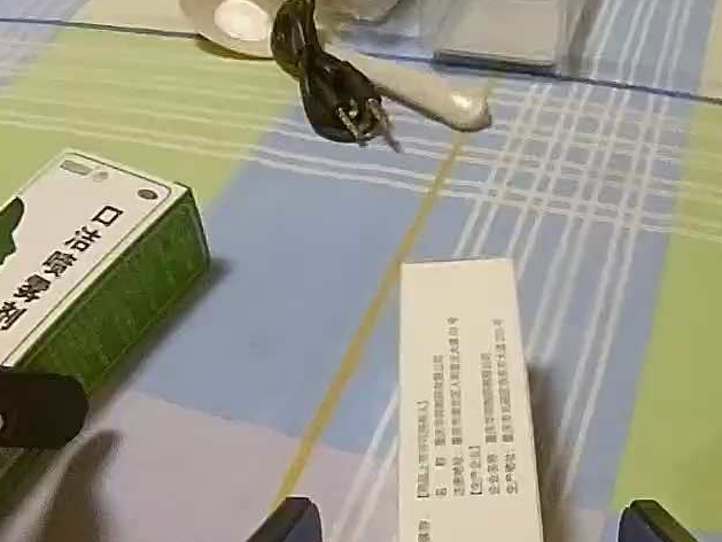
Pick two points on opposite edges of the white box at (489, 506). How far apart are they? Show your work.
Real span ≈ 2.3 cm
Endpoints: (397, 506), (541, 506)
Span in the image = 541 − 397 = 144 px
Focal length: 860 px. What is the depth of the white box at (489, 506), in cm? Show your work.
Depth = focal length × real span / span in the image = 860 × 2.3 / 144 = 13.7 cm
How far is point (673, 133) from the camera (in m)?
0.286
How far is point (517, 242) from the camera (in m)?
0.255
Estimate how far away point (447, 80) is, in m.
0.314
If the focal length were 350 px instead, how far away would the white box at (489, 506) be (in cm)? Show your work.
Depth = focal length × real span / span in the image = 350 × 2.3 / 144 = 5.6 cm
